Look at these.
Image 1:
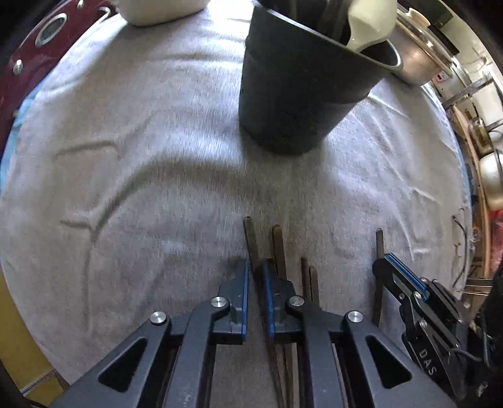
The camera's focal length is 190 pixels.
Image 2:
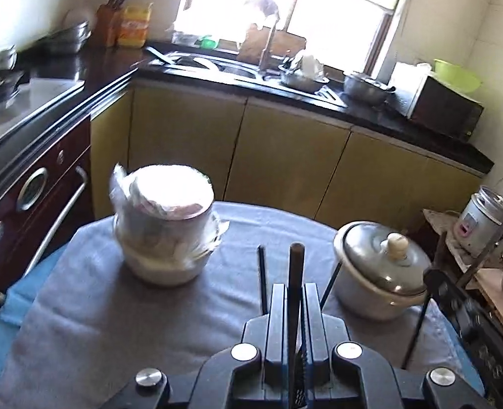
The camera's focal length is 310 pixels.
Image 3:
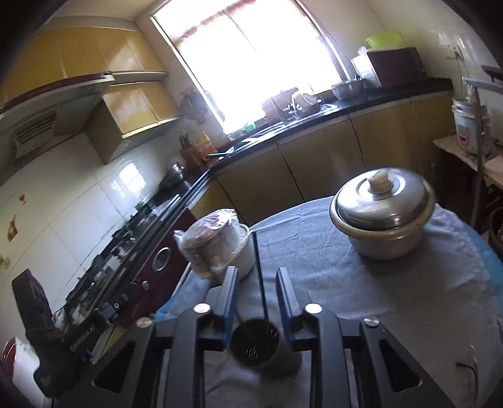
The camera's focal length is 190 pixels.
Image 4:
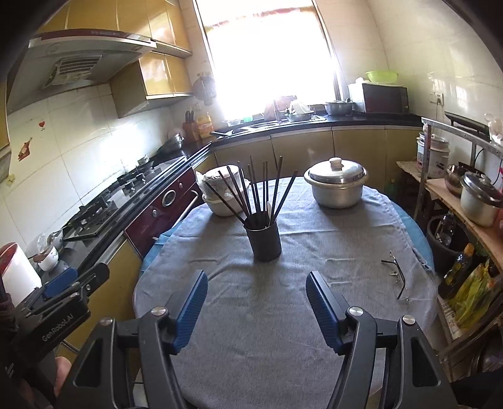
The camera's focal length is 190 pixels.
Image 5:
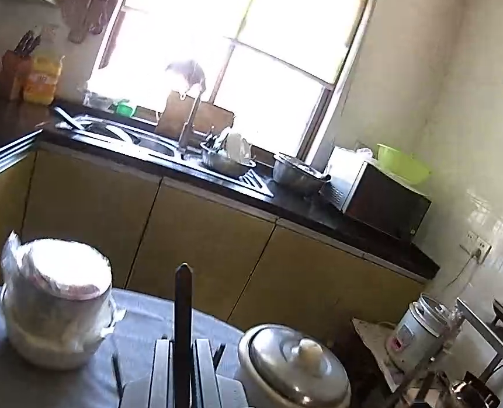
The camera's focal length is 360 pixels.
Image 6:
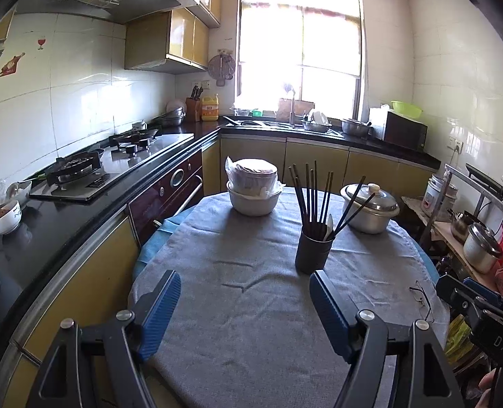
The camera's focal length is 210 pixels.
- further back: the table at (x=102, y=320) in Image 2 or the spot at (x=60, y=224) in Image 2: The spot at (x=60, y=224) in Image 2
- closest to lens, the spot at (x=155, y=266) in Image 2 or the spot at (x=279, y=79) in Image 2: The spot at (x=155, y=266) in Image 2
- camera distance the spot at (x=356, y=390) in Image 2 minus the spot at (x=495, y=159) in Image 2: -44.0 inches
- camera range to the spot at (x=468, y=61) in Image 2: 54.6 inches
